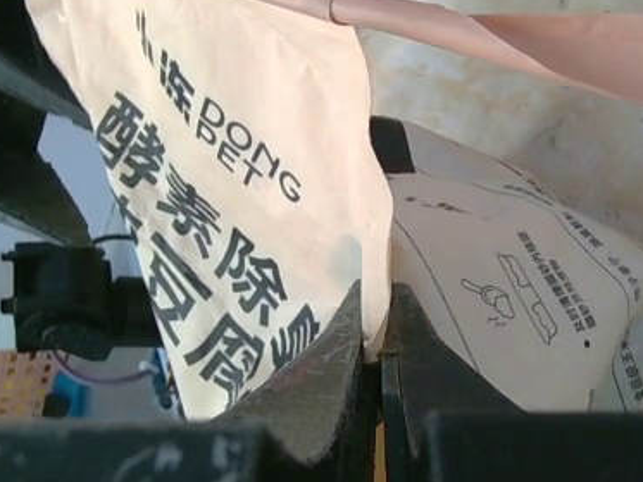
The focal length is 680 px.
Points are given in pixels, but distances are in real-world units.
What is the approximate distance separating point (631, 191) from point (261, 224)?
0.167m

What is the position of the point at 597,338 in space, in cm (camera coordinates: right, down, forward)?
(6.8, 2.4, 16.1)

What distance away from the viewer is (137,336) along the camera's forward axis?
601 millimetres

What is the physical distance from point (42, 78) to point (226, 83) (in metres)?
0.126

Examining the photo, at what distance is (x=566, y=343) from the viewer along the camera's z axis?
0.156 metres

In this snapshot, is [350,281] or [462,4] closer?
[350,281]

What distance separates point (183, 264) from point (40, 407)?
94.0 centimetres

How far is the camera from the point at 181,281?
0.200 meters

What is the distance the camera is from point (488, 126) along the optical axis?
1.092 feet

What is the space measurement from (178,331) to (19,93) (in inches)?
4.56

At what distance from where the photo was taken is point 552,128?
0.297m

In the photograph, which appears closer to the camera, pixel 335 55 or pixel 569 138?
pixel 335 55

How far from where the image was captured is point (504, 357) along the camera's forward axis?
0.147 metres

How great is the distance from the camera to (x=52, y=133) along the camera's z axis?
83.4 cm

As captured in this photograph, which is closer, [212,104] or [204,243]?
[212,104]

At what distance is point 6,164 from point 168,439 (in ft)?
0.952

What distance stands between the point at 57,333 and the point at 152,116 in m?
0.414

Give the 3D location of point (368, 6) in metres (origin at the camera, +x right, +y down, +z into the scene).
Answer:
(0.009, -0.047, 0.132)

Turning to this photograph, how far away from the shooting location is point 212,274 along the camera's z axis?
190mm

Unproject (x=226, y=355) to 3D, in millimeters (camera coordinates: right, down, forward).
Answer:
(-26, 31, 193)

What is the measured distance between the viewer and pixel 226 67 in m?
0.157

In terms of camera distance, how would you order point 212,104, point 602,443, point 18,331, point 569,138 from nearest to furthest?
point 602,443 → point 212,104 → point 569,138 → point 18,331

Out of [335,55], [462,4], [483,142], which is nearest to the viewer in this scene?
[335,55]
